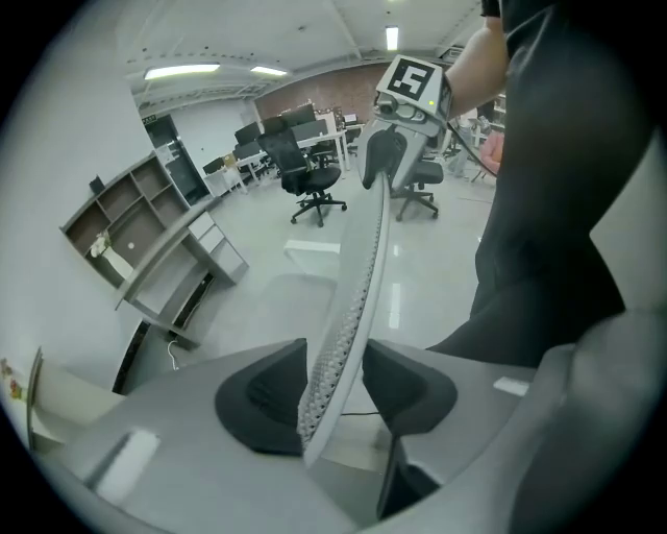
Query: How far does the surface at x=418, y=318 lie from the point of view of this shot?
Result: 72.0 cm
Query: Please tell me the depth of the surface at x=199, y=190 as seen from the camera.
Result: 255.9 cm
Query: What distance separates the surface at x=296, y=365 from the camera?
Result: 7.6 cm
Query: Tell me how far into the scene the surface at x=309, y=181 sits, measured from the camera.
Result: 124.9 cm
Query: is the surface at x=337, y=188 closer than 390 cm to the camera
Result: yes
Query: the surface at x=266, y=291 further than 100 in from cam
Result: no
